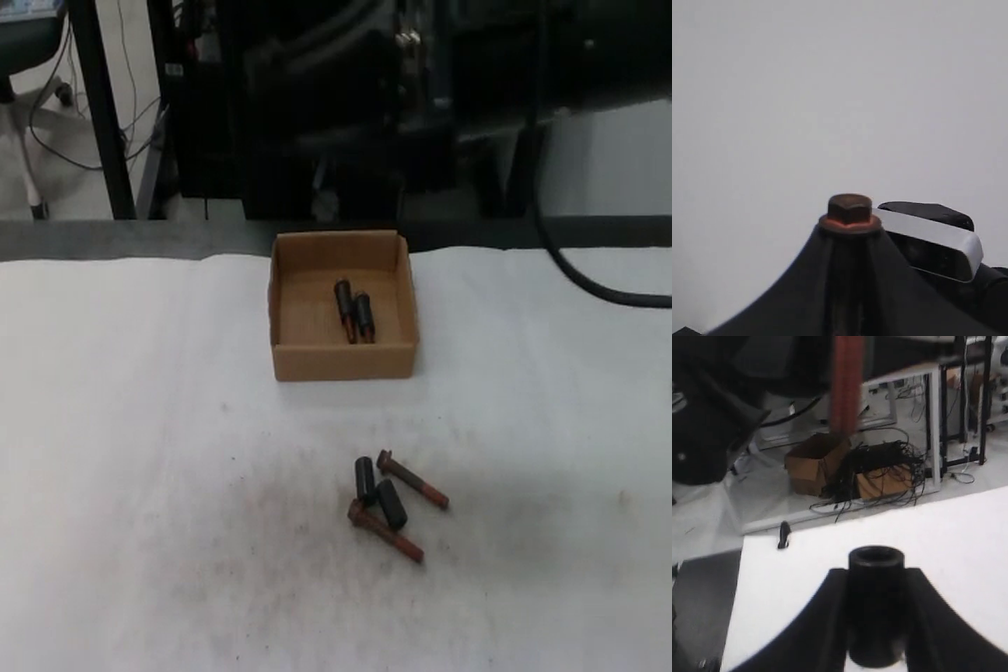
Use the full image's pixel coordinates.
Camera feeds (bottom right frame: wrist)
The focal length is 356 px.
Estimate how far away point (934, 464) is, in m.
2.004
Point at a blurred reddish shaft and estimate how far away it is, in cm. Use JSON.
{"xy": [848, 379], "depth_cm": 9.9}
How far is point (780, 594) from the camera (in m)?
0.618
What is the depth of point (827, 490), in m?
2.114
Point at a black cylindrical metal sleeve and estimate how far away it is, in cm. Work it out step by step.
Position in the image: (876, 612)
Endpoints: (877, 545), (877, 667)
Apparent size = 667 - 545 = 122 px
Real size ≈ 3.6 cm
Distance = focal length * real size / apparent size = 356 * 3.6 / 122 = 10.5 cm
